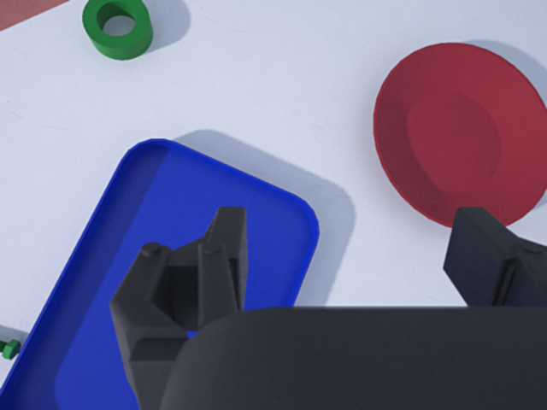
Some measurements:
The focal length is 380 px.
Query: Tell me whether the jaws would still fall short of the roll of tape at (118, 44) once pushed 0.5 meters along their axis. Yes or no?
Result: No.
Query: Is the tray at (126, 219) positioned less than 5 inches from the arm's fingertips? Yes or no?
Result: No.
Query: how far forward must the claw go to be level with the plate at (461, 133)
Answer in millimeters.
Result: 254 millimeters.
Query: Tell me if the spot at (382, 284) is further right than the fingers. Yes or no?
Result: Yes.
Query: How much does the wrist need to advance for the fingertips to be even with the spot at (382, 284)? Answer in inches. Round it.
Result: 6 inches.
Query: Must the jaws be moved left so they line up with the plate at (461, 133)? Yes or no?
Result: No.
